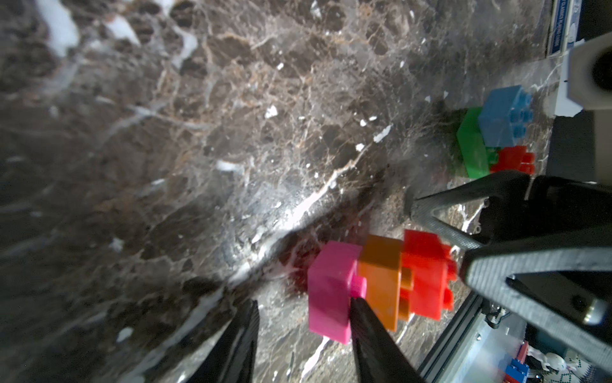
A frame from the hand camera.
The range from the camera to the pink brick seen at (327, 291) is 9.5 cm.
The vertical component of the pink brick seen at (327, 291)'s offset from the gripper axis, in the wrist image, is 0.6 cm up.
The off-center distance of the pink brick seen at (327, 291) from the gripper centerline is 1.2 cm right.
